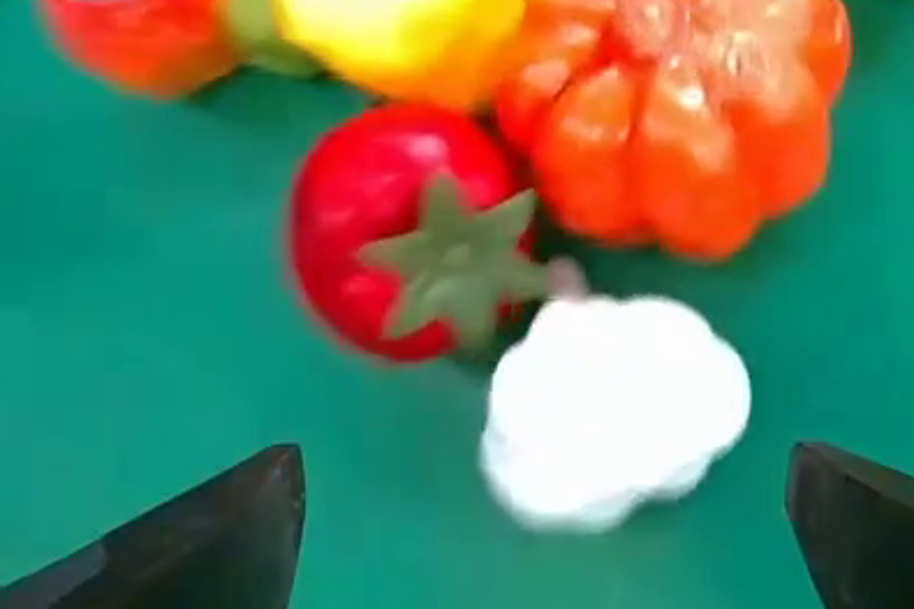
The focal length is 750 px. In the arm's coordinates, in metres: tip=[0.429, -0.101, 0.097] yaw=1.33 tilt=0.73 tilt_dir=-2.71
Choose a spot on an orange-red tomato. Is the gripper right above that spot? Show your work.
Orange-red tomato: pixel (674, 86)
Where the gripper would land: (687, 483)
Gap right in the picture ≈ 0.007 m
Gap up in the picture ≈ 0.084 m
Picture right, in the arm's axes = (cos(yaw), sin(yaw)) = (cos(1.33), sin(1.33)) = (0.238, 0.971)
Picture up, in the arm's axes = (-sin(yaw), cos(yaw)) = (-0.971, 0.238)
Move = gap right * picture right + gap up * picture up = 0.007 * (0.238, 0.971) + 0.084 * (-0.971, 0.238) = (-0.080, 0.027) m
Goal = tip + move = (0.429, -0.101) + (-0.080, 0.027) = (0.349, -0.074) m
Distance to move = sqrt((-0.080)^2 + 0.027^2) = 0.084 m
Lined up (within 0.02 m)? 0.084 >= 0.02, so no
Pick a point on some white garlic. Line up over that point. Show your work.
White garlic: pixel (614, 411)
Where the gripper would land: (687, 483)
Gap right in the picture ≈ -0.012 m
Gap up in the picture ≈ 0.016 m
Picture right, in the arm's axes = (cos(yaw), sin(yaw)) = (cos(1.33), sin(1.33)) = (0.238, 0.971)
Picture up, in the arm's axes = (-sin(yaw), cos(yaw)) = (-0.971, 0.238)
Move = gap right * picture right + gap up * picture up = -0.012 * (0.238, 0.971) + 0.016 * (-0.971, 0.238) = (-0.018, -0.008) m
Goal = tip + move = (0.429, -0.101) + (-0.018, -0.008) = (0.411, -0.109) m
Distance to move = sqrt((-0.018)^2 + (-0.008)^2) = 0.01970 m
Already lined up (within 0.02 m)? 0.01970 < 0.02, so yes
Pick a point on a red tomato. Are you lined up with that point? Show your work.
Red tomato: pixel (417, 230)
Where the gripper would land: (687, 483)
Gap right in the picture ≈ -0.055 m
Gap up in the picture ≈ 0.060 m
Picture right, in the arm's axes = (cos(yaw), sin(yaw)) = (cos(1.33), sin(1.33)) = (0.238, 0.971)
Picture up, in the arm's axes = (-sin(yaw), cos(yaw)) = (-0.971, 0.238)
Move = gap right * picture right + gap up * picture up = -0.055 * (0.238, 0.971) + 0.060 * (-0.971, 0.238) = (-0.071, -0.039) m
Goal = tip + move = (0.429, -0.101) + (-0.071, -0.039) = (0.358, -0.140) m
Distance to move = sqrt((-0.071)^2 + (-0.039)^2) = 0.081 m
Lined up (within 0.02 m)? 0.081 >= 0.02, so no
